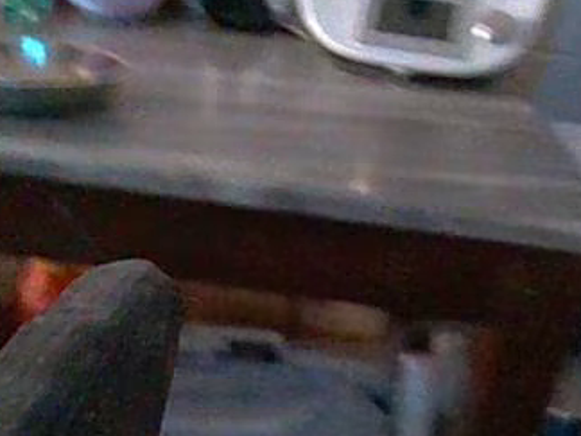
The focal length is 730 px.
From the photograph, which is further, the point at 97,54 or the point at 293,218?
the point at 97,54

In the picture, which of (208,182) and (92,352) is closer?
(92,352)

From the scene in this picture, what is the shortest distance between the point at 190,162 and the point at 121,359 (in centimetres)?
40.4

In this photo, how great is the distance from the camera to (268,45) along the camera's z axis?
2.952 ft

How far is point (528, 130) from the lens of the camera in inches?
25.97

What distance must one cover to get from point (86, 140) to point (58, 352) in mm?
442

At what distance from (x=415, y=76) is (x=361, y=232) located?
389 millimetres

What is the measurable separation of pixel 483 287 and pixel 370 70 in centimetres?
40.3

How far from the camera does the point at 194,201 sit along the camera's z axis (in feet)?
1.527

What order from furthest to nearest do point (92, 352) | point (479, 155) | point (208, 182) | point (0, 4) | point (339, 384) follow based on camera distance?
point (339, 384) → point (0, 4) → point (479, 155) → point (208, 182) → point (92, 352)

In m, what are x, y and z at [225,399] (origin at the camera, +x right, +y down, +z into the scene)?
(-0.088, 0.240, 0.950)

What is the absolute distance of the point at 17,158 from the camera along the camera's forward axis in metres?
0.468

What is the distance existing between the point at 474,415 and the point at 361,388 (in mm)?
467

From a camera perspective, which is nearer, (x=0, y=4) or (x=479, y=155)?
(x=479, y=155)

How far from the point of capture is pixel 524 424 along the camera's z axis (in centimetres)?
53.0

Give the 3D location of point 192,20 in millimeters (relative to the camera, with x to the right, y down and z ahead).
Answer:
(-130, -262, 1007)

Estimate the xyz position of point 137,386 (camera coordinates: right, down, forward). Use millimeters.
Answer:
(-18, 20, 84)

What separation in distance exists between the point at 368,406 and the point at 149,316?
0.924 meters

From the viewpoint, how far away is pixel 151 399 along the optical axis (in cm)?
8.9

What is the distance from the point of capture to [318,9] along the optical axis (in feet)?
2.646

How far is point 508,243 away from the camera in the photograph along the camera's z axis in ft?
1.475

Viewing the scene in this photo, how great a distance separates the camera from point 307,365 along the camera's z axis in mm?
1017

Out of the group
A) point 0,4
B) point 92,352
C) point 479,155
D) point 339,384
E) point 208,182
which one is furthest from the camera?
point 339,384
